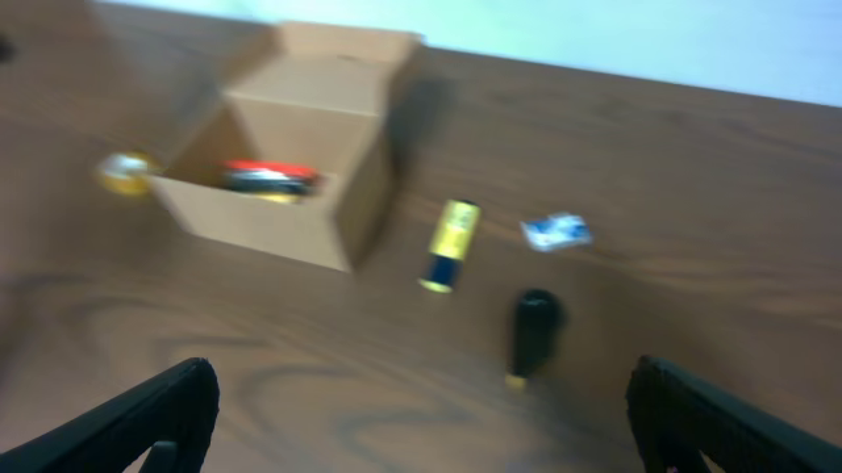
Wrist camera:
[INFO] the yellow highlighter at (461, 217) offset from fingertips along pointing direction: 36 centimetres.
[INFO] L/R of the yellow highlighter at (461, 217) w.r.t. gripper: Right.
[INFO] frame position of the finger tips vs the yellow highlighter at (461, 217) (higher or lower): Lower.
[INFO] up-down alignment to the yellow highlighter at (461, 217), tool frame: Down 10 centimetres.
